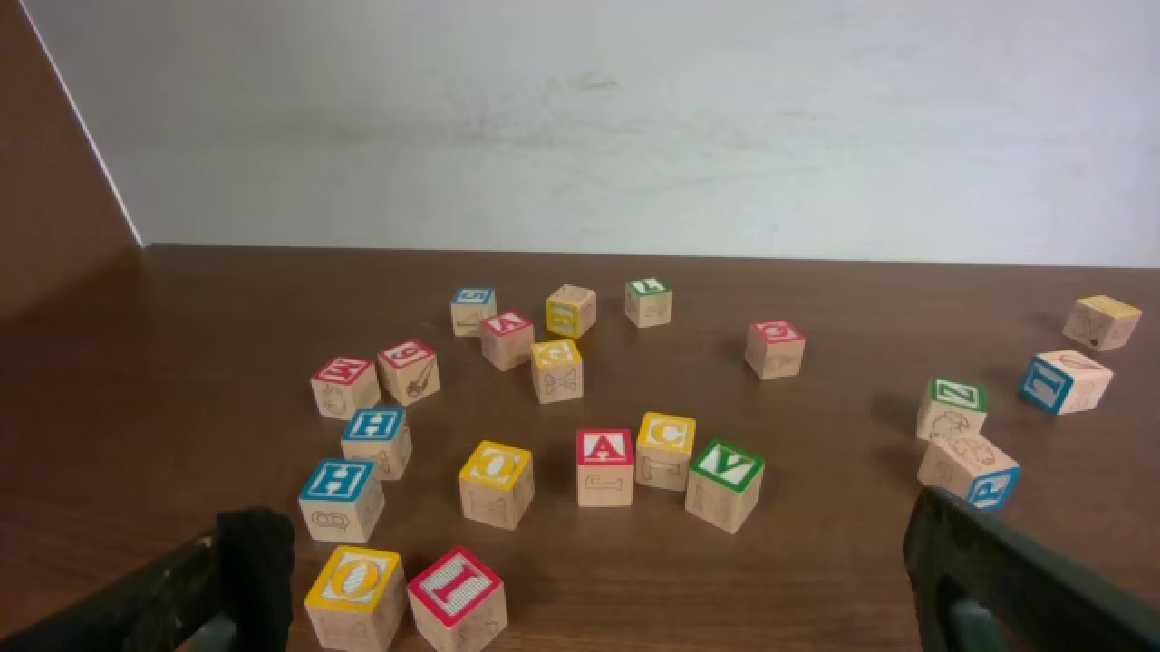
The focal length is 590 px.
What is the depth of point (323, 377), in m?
0.379
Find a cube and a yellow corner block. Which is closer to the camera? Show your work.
Cube: pixel (339, 498), depth ≈ 28.7 cm
Yellow corner block: pixel (356, 573), depth ≈ 25.3 cm
Depths: 25.3 < 28.7
Answer: yellow corner block
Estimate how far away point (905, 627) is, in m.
0.262
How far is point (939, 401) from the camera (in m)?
0.355
